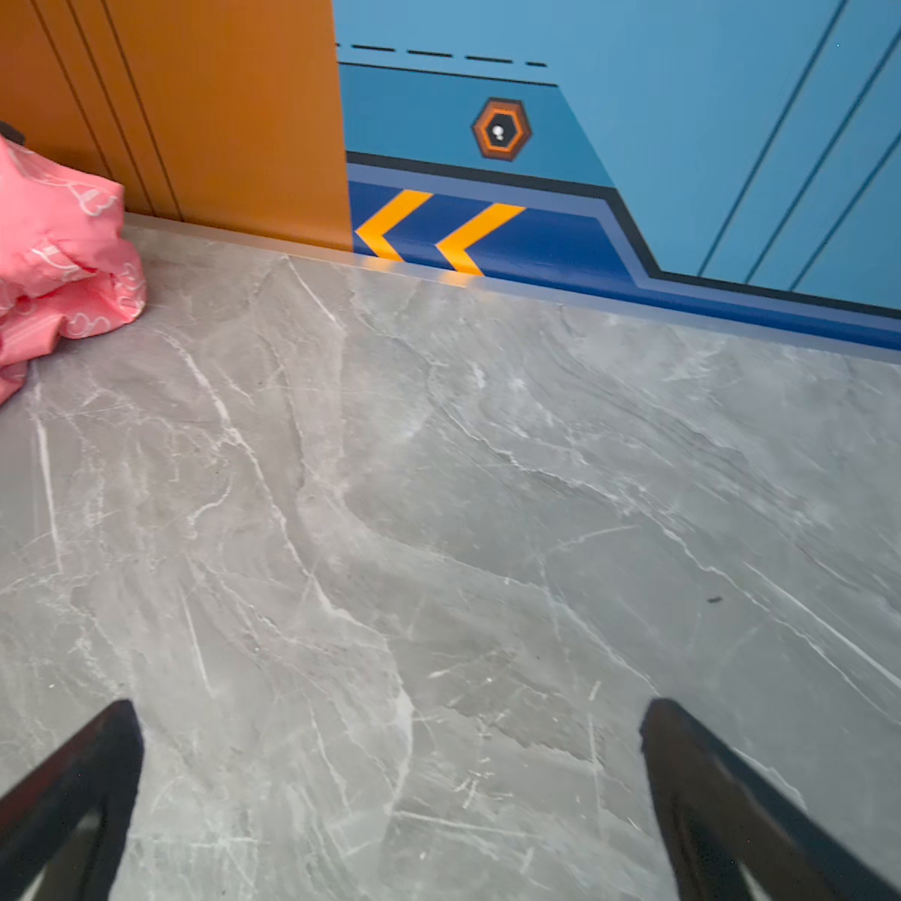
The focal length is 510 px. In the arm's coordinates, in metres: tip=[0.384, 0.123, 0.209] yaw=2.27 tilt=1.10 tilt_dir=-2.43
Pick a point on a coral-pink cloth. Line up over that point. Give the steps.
Coral-pink cloth: at (34, 273)
Going straight down, the gripper lands at: (399, 793)
Gap right in the picture ~ -0.243 m
Gap up in the picture ~ 0.278 m
Picture right, in the arm's axes = (cos(yaw), sin(yaw)) = (cos(2.27), sin(2.27)) = (-0.644, 0.765)
Picture up, in the arm's axes = (-sin(yaw), cos(yaw)) = (-0.765, -0.644)
Move = gap right * picture right + gap up * picture up = -0.243 * (-0.644, 0.765) + 0.278 * (-0.765, -0.644) = (-0.056, -0.365) m
New position = tip + move = (0.384, 0.123) + (-0.056, -0.365) = (0.328, -0.242) m
Length of the move = sqrt((-0.056)**2 + (-0.365)**2) = 0.369 m
Lined up before the move (within 0.02 m)? 0.369 >= 0.02, so no
